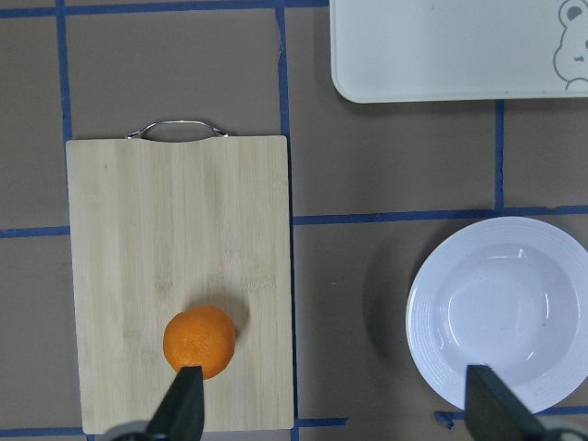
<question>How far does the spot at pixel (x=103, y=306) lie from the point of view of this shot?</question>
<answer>48.6 centimeters.</answer>
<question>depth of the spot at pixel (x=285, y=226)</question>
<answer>The depth is 48.1 centimeters.</answer>
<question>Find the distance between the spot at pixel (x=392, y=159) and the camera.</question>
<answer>It's about 48.8 centimeters away.</answer>
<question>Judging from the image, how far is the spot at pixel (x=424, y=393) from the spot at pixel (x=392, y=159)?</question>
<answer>Approximately 27.8 centimeters.</answer>
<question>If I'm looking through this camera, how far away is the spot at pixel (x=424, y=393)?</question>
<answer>It's roughly 50.7 centimeters from the lens.</answer>
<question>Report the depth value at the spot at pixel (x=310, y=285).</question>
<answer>Approximately 49.7 centimeters.</answer>
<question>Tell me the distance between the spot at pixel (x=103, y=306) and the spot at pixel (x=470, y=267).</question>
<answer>It comes to 41.7 centimeters.</answer>
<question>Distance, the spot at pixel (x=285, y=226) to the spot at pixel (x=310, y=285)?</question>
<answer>Somewhere around 7.7 centimeters.</answer>
